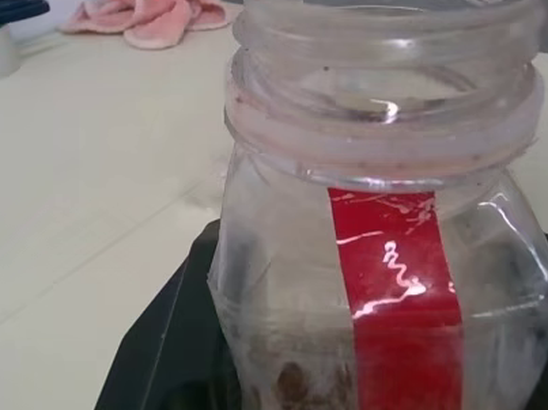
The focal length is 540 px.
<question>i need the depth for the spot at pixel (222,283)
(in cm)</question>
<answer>7 cm</answer>
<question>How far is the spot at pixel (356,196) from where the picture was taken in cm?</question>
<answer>6 cm</answer>
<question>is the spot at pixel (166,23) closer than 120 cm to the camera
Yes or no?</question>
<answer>yes</answer>
